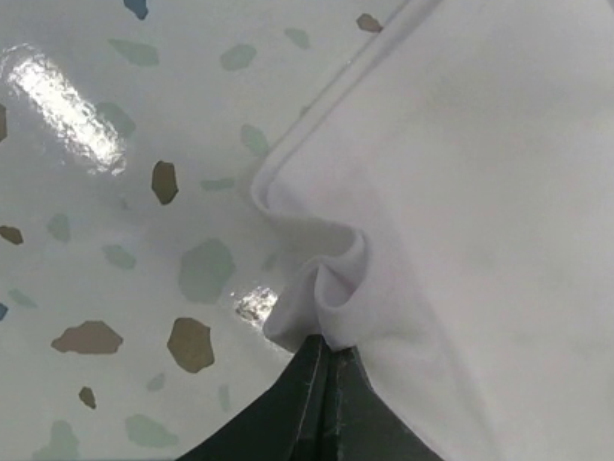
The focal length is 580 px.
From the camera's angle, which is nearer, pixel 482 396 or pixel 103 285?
pixel 103 285

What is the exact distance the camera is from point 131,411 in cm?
21.1

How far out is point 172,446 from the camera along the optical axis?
215 millimetres

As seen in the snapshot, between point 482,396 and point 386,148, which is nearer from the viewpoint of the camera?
point 386,148

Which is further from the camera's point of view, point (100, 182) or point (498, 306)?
point (498, 306)

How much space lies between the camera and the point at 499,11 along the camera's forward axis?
18.8cm

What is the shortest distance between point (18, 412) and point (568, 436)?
0.211 metres

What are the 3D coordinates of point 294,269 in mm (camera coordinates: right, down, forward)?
(-4, 14, 203)

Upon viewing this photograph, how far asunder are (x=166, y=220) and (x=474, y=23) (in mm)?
120

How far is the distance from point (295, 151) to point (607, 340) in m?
0.144

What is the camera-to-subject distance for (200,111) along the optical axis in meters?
0.189

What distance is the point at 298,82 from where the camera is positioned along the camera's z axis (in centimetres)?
18.9

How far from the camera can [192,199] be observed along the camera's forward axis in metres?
0.195

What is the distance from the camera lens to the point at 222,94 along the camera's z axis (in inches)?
7.42

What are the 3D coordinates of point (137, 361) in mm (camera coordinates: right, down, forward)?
(-59, 46, 207)

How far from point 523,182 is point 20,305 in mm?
177

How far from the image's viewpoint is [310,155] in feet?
0.639

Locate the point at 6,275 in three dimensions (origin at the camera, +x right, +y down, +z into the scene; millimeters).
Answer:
(-97, 15, 197)

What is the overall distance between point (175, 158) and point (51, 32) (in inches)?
1.97

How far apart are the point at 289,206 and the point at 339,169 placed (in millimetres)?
21

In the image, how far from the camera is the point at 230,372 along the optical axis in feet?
0.690
